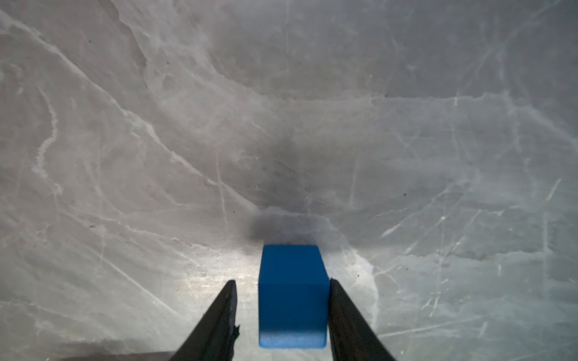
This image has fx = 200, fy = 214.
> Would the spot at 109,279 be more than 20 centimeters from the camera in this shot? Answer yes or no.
no
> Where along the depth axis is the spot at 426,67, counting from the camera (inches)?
about 3.7 inches
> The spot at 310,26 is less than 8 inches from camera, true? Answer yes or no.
yes
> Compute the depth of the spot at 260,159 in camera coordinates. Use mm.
about 103 millimeters
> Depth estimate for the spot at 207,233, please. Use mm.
about 110 millimeters
